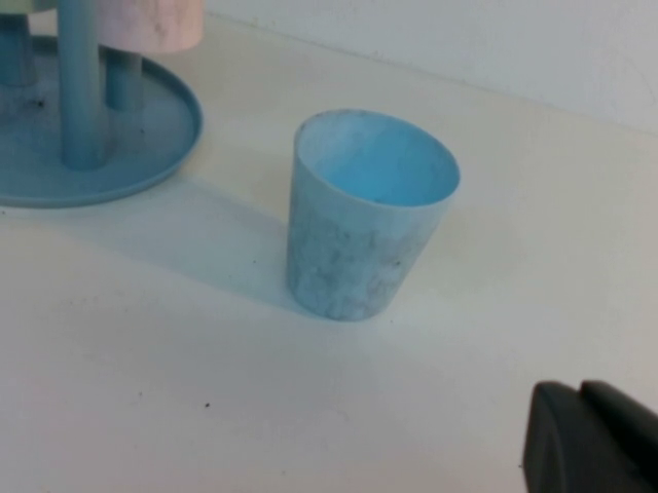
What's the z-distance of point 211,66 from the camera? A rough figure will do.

50 centimeters, roughly.

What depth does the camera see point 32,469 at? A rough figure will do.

I'd estimate 24 centimeters.

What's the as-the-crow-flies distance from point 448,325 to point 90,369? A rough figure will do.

Around 19 centimeters.

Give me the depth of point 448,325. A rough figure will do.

35 centimeters, roughly.

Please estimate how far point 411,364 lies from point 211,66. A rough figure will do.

I get 31 centimeters.

